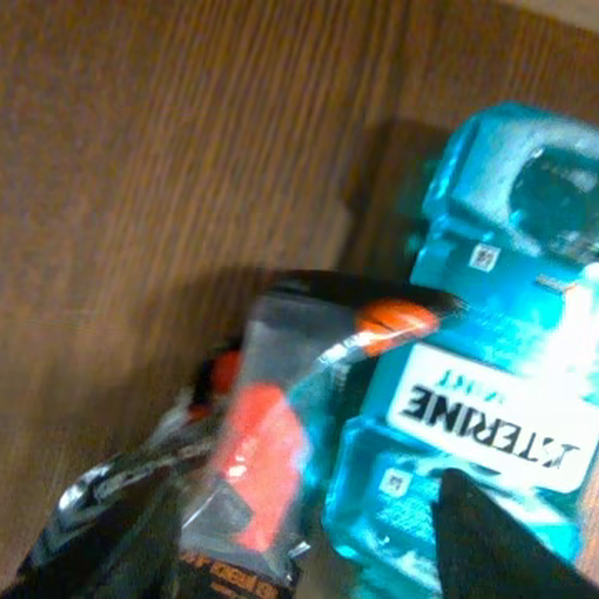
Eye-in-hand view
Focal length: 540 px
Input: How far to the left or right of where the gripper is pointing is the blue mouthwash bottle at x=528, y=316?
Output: Right: 5.9 cm
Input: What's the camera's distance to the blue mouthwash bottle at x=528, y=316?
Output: About 14.3 cm
